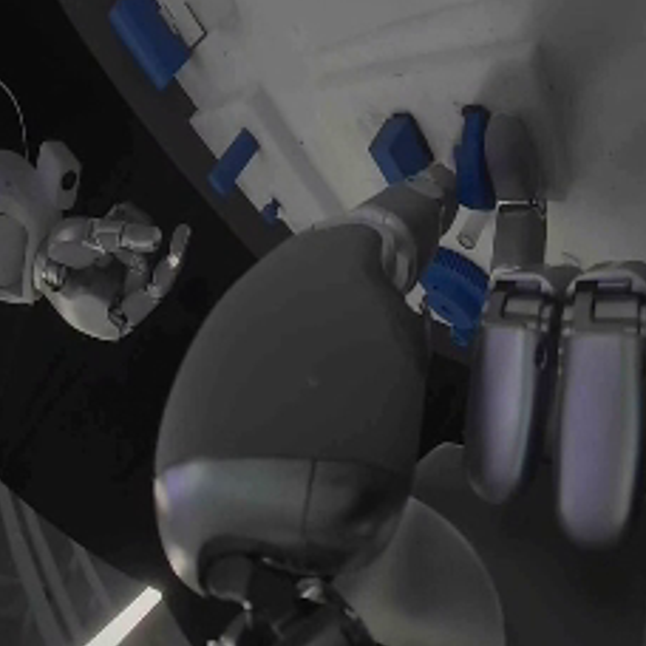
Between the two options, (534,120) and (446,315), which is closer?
(534,120)

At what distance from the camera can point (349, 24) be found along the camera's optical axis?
0.394 ft

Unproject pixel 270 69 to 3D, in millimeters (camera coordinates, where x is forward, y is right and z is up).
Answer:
(198, -35, 109)

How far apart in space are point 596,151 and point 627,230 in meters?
0.03

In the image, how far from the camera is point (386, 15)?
0.10 m

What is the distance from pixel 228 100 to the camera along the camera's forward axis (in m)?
0.26

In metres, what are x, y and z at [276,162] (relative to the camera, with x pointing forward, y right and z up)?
(0.258, -0.035, 0.085)

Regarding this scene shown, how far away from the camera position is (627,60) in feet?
0.22

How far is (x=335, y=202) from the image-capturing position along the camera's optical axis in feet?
0.88

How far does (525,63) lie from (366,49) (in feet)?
0.23

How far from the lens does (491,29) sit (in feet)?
0.30

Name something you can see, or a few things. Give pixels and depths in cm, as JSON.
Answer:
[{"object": "small blue peg", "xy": [471, 145], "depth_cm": 10.7}]

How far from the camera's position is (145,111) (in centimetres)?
55.1

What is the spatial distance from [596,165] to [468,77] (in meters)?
0.05

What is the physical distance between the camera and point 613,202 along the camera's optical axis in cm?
10.4

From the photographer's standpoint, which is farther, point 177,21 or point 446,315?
point 446,315

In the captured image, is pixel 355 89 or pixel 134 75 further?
pixel 134 75

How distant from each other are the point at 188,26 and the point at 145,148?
728 mm
